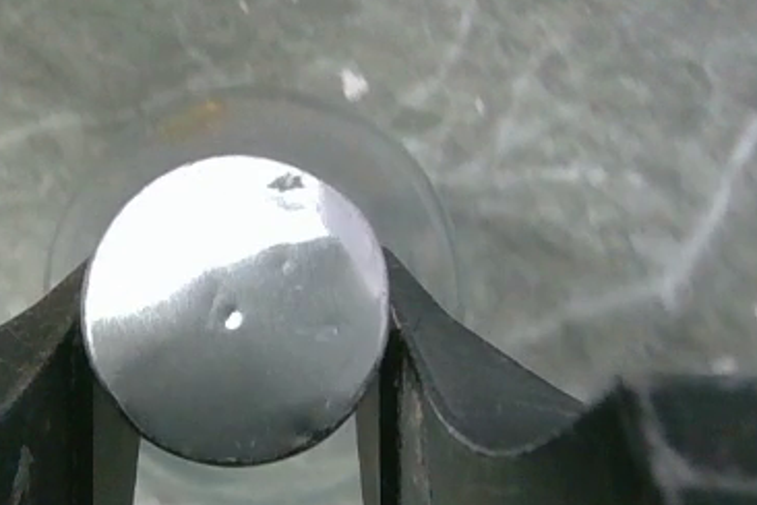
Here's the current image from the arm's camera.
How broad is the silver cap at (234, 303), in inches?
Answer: Best guess: 1.4 in.
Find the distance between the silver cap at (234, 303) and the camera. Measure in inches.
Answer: About 4.0 in.
